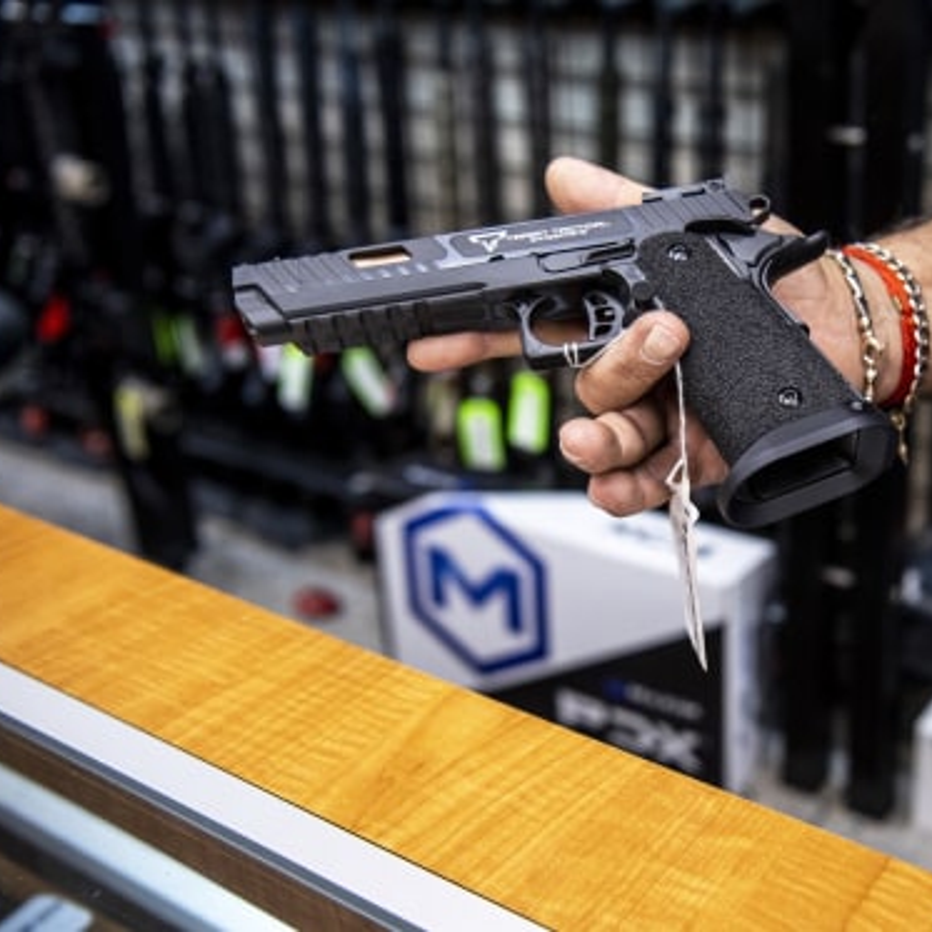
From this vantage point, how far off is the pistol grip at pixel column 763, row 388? About 618 millimetres.
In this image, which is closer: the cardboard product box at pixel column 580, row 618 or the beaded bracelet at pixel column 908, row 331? The beaded bracelet.
